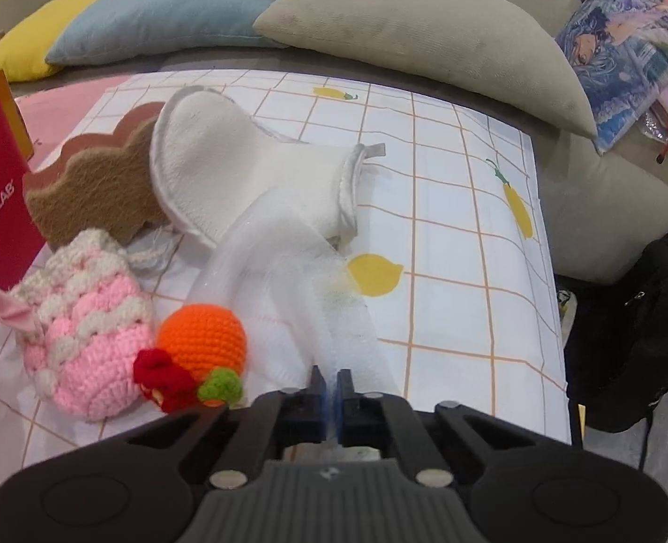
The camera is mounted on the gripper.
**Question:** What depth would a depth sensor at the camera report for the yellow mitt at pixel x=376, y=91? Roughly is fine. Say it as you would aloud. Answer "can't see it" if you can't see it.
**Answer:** can't see it

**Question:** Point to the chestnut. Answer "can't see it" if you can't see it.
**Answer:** can't see it

**Question:** I'd like the distance from the camera to the red flower. Roughly is fine. Say it as you would aloud. Answer "can't see it" if you can't see it.
**Answer:** One hundred twenty-one millimetres

**Question:** Between pixel x=368, y=72 and pixel x=459, y=109, what's the distance? Roughly is fine. Say it as you would aloud.
**Answer:** One hundred twenty-two millimetres

**Question:** Where along the depth axis is the lemon-print checked sheet at pixel x=455, y=213, counting from the camera? Roughly is fine. Say it as you would aloud. Answer "can't see it" if you can't see it.
**Answer:** Two hundred forty-four millimetres

**Question:** What distance is pixel x=213, y=18 from the camera at? Roughly is fine. Say it as you would aloud.
**Answer:** Three hundred fifty-nine millimetres

**Question:** Point to the white cotton mitt. Answer "can't see it" if you can't see it.
**Answer:** x=243, y=176

**Question:** Give the pixel coordinates of any pouch. Answer "can't see it" if you can't see it.
**Answer:** x=89, y=335

